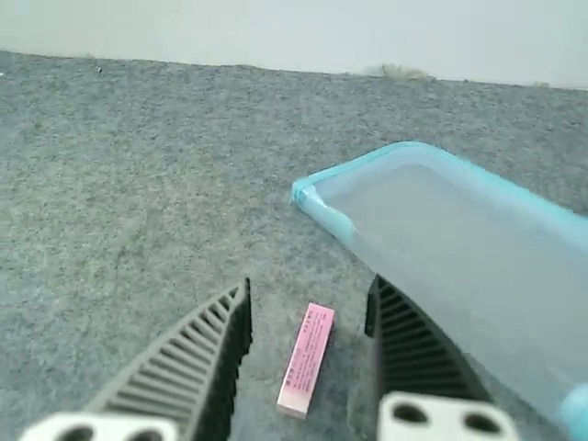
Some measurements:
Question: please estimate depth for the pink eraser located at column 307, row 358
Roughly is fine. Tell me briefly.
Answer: Measured from the camera, the pink eraser located at column 307, row 358 is 8 in away.

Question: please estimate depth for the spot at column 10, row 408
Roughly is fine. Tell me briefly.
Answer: Measured from the camera, the spot at column 10, row 408 is 8 in away.

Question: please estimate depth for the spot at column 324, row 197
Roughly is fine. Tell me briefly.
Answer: Measured from the camera, the spot at column 324, row 197 is 11 in away.

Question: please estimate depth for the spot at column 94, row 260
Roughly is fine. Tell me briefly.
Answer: Measured from the camera, the spot at column 94, row 260 is 10 in away.

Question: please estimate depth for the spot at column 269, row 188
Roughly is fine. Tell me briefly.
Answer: Measured from the camera, the spot at column 269, row 188 is 12 in away.

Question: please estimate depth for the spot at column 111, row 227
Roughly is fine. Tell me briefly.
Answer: Measured from the camera, the spot at column 111, row 227 is 11 in away.

